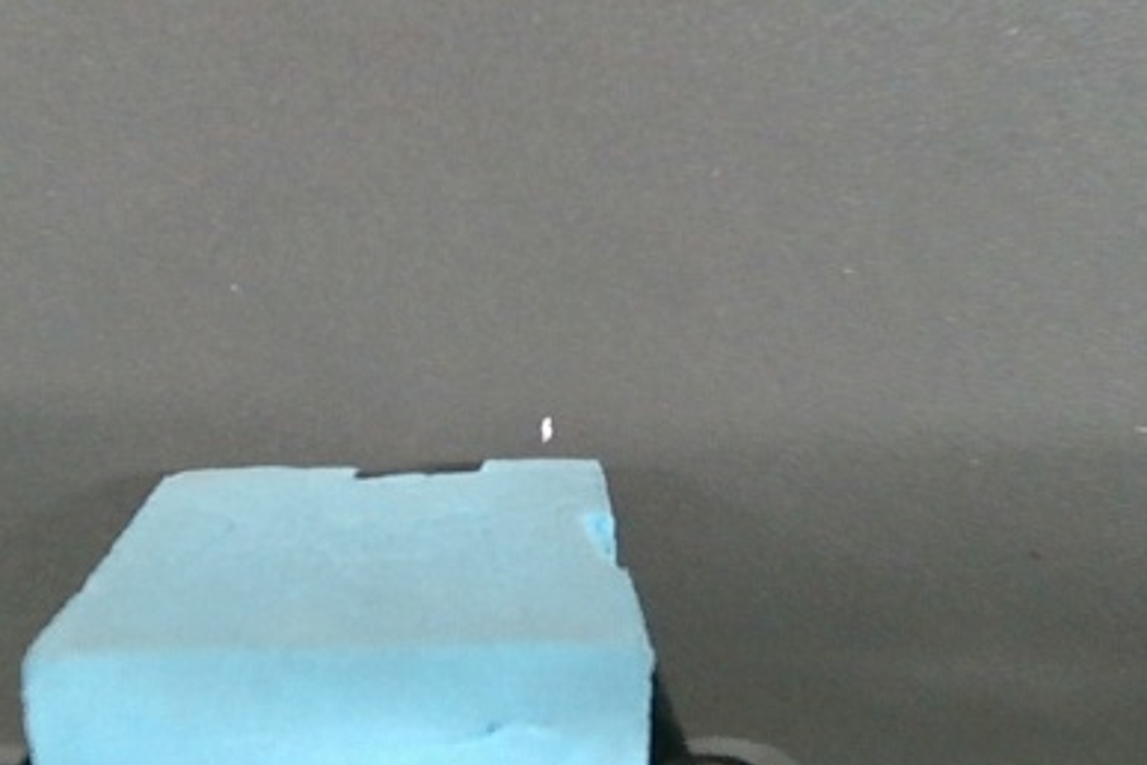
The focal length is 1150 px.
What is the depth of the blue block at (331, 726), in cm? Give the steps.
Physical size ~ 6.0 cm
Edge pixels: (28, 726), (647, 726)
Size in pixels = 647 - 28 = 619 px
Distance from the camera = focal length * physical size / size in pixels = 1150 * 6.0 / 619 = 11.1 cm
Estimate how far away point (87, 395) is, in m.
0.177
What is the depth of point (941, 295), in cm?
17.7
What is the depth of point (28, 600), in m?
0.180
